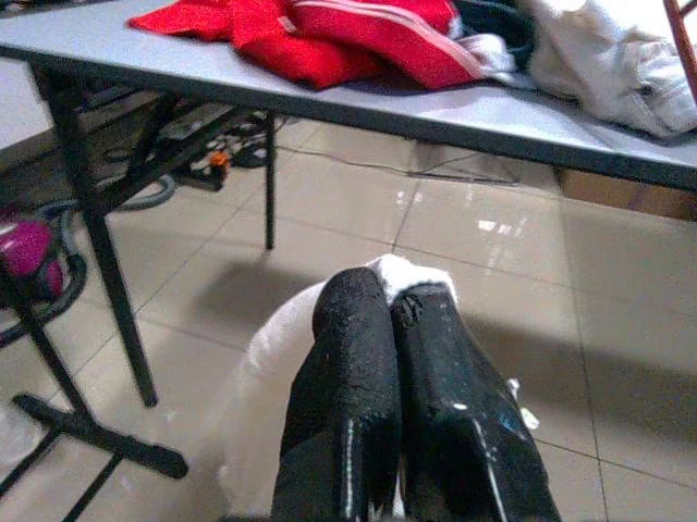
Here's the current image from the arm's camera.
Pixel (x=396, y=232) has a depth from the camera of 142.0 centimeters.
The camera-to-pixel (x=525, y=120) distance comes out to 36.6 centimeters.
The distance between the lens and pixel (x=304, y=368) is 7.1 centimeters.
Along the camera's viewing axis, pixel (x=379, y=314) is 7.4 centimeters out.
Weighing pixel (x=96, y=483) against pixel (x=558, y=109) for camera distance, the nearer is pixel (x=558, y=109).
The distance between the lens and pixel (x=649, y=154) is 32.5 centimeters.
